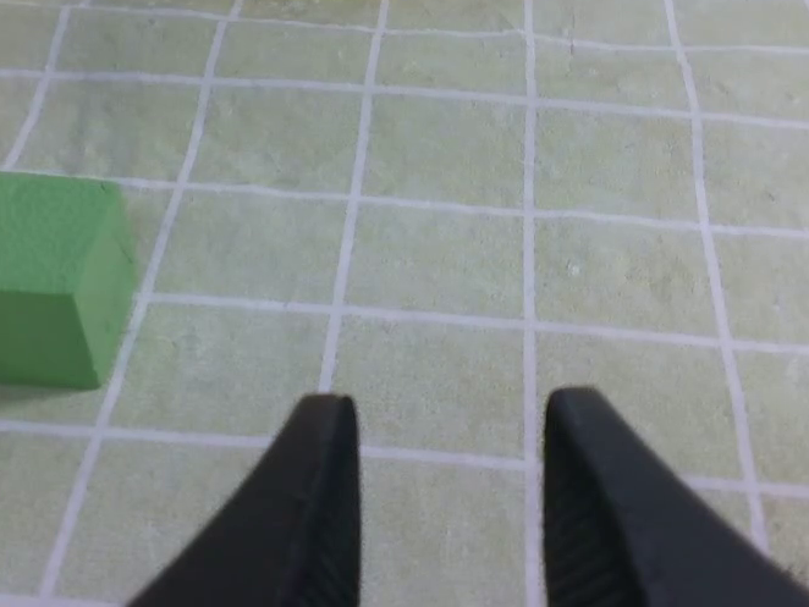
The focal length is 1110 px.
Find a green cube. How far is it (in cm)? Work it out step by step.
Position in the image: (29, 266)
Edge pixels: (18, 383), (34, 175)
Apparent size = √((34 − 18)² + (383 − 175)²) = 209 px
True size ≈ 4.9 cm
Distance = focal length × true size ÷ apparent size = 1110 × 4.9 ÷ 209 = 26.0 cm
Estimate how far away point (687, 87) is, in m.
0.353
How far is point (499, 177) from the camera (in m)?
0.320
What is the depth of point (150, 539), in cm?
23.7
